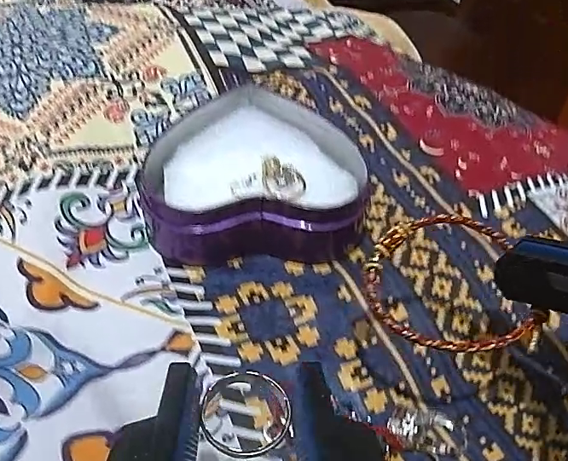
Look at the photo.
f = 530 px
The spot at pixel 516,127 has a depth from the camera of 0.331 meters.
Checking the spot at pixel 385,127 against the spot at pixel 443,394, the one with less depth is the spot at pixel 443,394.
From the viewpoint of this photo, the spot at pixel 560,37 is 1.644 meters away.
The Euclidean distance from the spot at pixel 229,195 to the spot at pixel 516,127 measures 0.217 meters.
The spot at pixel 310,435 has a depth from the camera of 0.094 meters.
